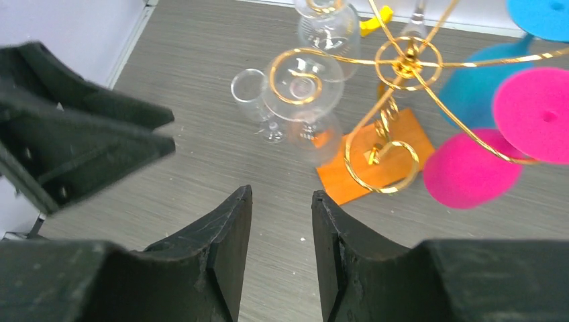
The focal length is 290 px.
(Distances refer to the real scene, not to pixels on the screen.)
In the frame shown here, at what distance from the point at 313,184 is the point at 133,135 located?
412 millimetres

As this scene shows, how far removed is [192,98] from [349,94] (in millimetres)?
364

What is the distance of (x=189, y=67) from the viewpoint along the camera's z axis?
71.3cm

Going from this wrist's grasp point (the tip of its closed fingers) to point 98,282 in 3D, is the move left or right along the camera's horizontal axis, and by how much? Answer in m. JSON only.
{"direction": "left", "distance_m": 0.018}

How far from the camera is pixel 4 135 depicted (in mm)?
162

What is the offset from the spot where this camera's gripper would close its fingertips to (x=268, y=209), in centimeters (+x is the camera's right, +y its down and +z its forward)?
(-3.3, 7.7, 42.3)

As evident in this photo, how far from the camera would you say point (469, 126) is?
349mm

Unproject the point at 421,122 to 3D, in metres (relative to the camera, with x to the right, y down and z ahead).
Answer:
(0.262, -0.077, 0.561)

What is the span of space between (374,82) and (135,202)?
1.892 ft

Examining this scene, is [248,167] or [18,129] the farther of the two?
[248,167]

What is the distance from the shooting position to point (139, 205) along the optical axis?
63.1 centimetres

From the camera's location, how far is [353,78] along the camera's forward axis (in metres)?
0.619

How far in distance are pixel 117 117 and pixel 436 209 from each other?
50.7cm

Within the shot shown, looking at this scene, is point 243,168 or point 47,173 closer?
point 47,173

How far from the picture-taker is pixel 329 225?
0.093 meters

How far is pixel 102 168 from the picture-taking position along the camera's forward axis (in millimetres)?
193

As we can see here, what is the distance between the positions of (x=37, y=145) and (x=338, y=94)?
0.208 meters

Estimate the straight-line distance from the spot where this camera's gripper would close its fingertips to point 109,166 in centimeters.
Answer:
12.6

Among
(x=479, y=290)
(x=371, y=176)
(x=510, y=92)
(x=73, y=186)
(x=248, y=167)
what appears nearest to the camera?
(x=479, y=290)

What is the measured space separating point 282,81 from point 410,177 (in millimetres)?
359

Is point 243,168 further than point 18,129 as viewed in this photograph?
Yes

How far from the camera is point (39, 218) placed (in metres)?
0.688

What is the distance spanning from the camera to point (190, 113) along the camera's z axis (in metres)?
0.673

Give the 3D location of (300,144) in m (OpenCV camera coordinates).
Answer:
(0.018, -0.021, 0.356)

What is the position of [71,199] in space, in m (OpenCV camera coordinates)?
(-0.140, 0.025, 0.187)

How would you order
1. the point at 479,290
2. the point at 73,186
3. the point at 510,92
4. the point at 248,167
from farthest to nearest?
the point at 248,167 → the point at 510,92 → the point at 73,186 → the point at 479,290

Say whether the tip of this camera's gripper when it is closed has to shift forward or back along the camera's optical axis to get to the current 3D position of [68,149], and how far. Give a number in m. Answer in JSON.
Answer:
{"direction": "forward", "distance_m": 0.032}
